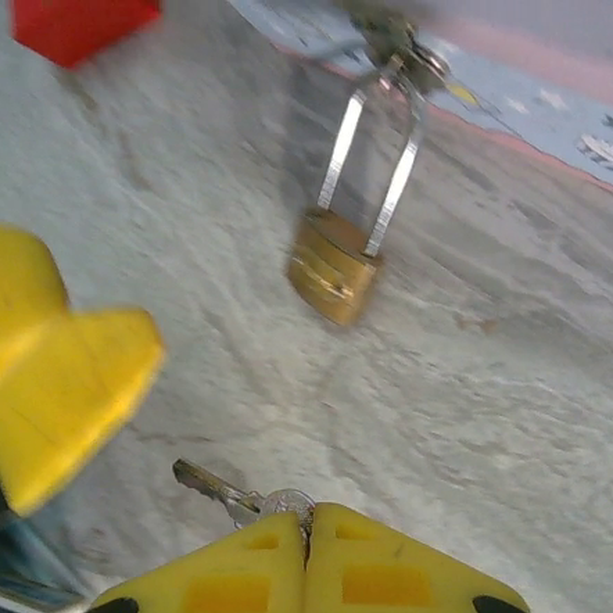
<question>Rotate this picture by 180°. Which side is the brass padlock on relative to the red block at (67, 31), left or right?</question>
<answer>Left</answer>
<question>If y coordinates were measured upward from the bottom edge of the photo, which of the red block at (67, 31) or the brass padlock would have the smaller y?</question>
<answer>The brass padlock</answer>
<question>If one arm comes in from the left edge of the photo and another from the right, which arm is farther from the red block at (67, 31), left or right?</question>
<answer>Right</answer>
